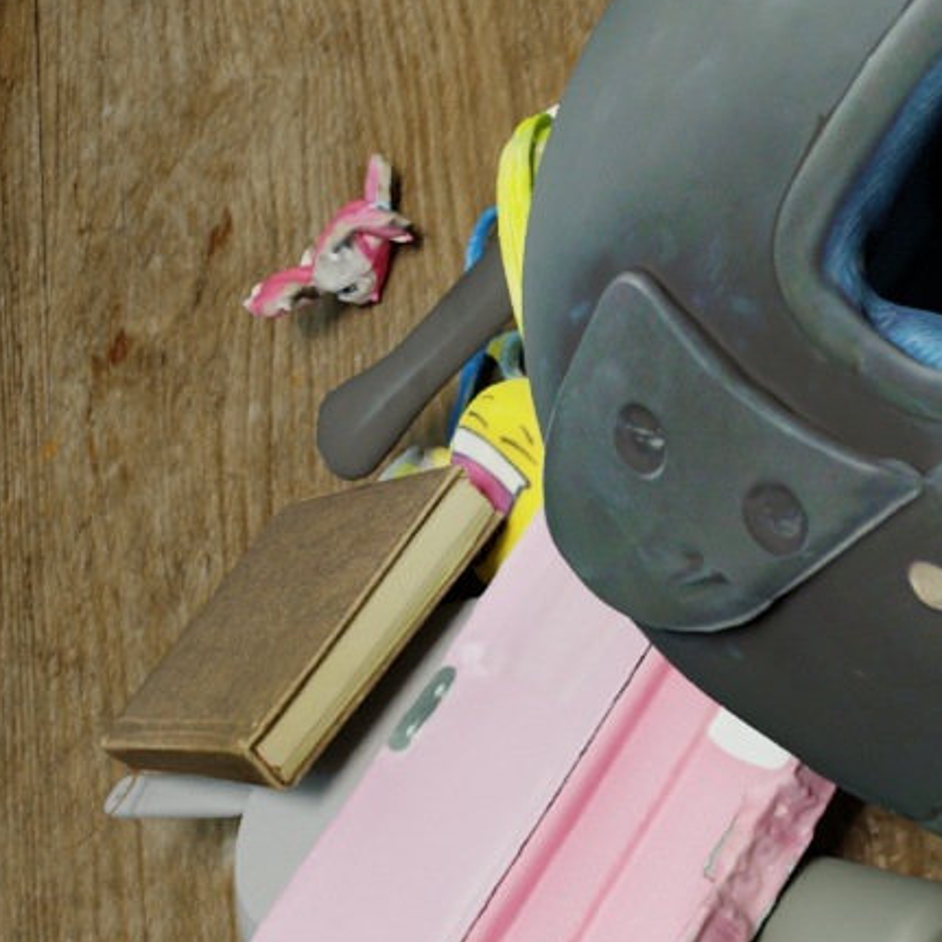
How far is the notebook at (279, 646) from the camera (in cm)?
86.3
